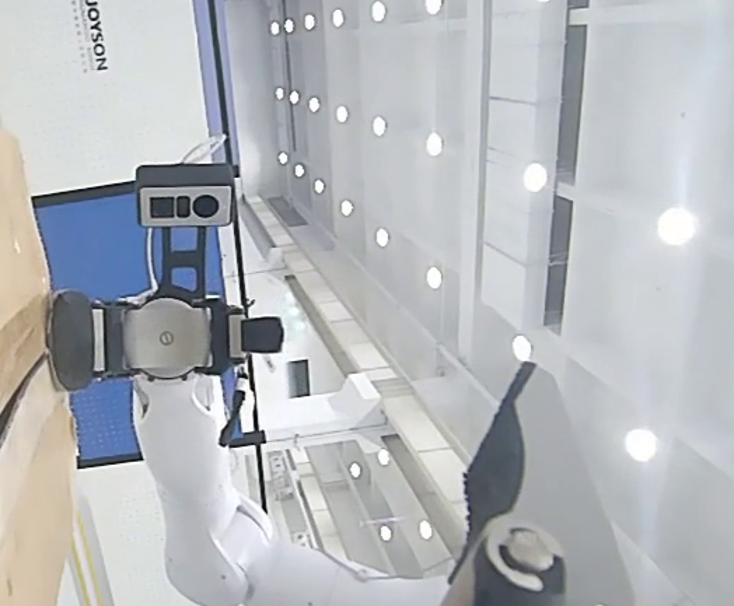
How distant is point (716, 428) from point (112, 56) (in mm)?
4226

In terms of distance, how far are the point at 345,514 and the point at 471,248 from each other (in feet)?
8.616

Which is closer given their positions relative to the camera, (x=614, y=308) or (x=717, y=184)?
(x=717, y=184)

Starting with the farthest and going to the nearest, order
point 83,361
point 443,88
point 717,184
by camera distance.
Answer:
point 443,88, point 717,184, point 83,361

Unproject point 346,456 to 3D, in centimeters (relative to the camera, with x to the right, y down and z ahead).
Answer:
(-18.4, 148.9, 664.1)

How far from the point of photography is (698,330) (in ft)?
16.088

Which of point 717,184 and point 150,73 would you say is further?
point 717,184

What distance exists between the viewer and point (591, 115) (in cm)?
540.3

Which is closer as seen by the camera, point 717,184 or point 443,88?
point 717,184

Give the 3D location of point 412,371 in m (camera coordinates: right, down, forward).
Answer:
(0.442, 0.694, 7.125)

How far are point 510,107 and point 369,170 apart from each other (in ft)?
5.677

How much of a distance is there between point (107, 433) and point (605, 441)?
12.532ft

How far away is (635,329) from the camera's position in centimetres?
533.5

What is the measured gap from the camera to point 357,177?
7300 millimetres

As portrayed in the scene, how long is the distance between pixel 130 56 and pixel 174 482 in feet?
8.352

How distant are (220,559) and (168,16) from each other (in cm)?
254.7

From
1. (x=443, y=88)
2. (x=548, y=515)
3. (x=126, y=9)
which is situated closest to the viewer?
(x=548, y=515)

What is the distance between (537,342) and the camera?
601.4 cm

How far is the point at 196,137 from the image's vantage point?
2.898 meters

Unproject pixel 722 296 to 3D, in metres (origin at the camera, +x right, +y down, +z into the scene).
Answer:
(2.121, -0.033, 4.773)

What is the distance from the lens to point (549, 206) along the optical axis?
227.76 inches

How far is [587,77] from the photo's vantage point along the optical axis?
538.8 centimetres

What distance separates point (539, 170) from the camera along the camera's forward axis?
5735 mm
